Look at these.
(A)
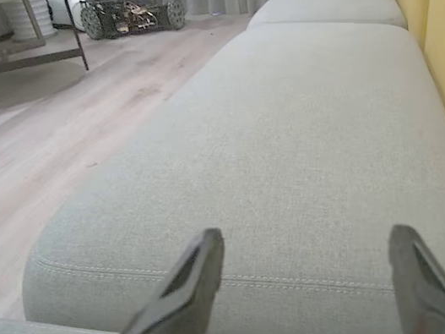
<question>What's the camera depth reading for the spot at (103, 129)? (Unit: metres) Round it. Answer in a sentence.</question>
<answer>It's about 1.69 m away.</answer>
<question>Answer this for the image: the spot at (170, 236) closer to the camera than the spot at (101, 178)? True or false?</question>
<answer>True.</answer>
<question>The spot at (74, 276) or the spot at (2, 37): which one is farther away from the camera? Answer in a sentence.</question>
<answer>I'd go with the spot at (2, 37).</answer>
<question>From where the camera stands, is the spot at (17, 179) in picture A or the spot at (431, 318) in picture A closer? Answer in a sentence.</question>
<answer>The spot at (431, 318) in picture A is nearer the lens.</answer>
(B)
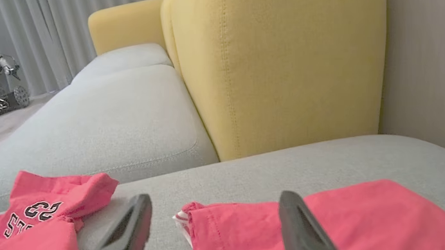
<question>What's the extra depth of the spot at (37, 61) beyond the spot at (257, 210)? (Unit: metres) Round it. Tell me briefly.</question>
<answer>3.21 m farther.</answer>
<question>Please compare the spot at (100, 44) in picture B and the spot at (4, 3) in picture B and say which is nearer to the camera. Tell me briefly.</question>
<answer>The spot at (100, 44) in picture B.</answer>
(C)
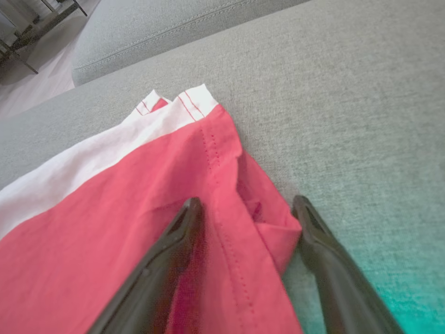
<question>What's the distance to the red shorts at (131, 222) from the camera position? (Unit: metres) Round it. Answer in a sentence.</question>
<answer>It's about 0.10 m away.</answer>
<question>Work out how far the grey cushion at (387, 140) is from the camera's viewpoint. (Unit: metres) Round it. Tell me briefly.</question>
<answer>Roughly 0.09 m.</answer>
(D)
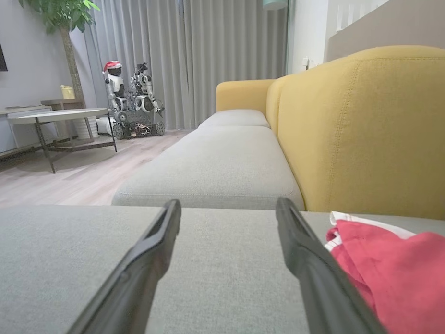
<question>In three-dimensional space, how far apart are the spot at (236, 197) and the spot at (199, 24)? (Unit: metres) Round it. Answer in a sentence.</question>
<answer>The distance is about 3.55 m.</answer>
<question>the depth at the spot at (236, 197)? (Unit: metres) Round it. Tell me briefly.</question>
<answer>Around 0.62 m.</answer>
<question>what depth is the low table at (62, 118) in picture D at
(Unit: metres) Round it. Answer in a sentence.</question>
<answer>That's 1.97 m.</answer>
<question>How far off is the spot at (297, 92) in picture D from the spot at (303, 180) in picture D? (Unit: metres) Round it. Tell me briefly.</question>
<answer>About 0.38 m.</answer>
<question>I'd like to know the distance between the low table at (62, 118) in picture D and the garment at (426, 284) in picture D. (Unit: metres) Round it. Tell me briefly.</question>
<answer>Estimated: 2.38 m.</answer>
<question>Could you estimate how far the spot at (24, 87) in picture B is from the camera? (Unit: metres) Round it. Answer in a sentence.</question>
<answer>I'd say 3.22 m.</answer>
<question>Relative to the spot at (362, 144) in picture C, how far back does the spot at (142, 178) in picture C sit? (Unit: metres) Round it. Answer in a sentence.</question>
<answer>My estimate is 0.02 m.</answer>
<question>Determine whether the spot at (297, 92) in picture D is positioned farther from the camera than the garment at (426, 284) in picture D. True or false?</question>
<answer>True.</answer>
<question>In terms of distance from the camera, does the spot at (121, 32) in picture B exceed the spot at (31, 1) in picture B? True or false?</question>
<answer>False.</answer>
